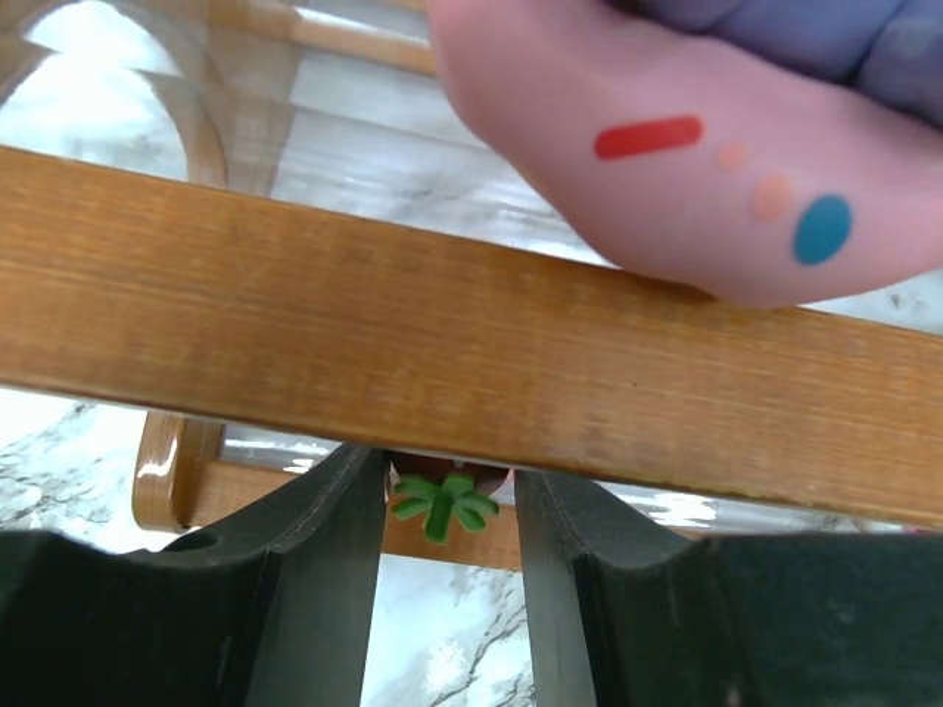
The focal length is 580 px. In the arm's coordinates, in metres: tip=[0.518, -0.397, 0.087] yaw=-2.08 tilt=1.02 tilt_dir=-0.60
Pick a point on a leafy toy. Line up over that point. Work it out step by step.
Leafy toy: at (439, 511)
Going straight down, the gripper lands at: (450, 433)
Gap right in the image ≈ -0.004 m
Gap up in the image ≈ -0.018 m
Image right, in the arm's axes = (cos(yaw), sin(yaw)) = (cos(-2.08), sin(-2.08)) = (-0.487, -0.873)
Image up, in the arm's axes = (-sin(yaw), cos(yaw)) = (0.873, -0.487)
Move = gap right × image right + gap up × image up = -0.004 × (-0.487, -0.873) + (-0.018) × (0.873, -0.487) = (-0.014, 0.012) m
New position = tip + move = (0.518, -0.397) + (-0.014, 0.012) = (0.504, -0.385) m
Length of the move = √((-0.014)² + 0.012²) = 0.018 m
Lined up to begin with (within 0.02 m)? 0.018 < 0.02, so yes
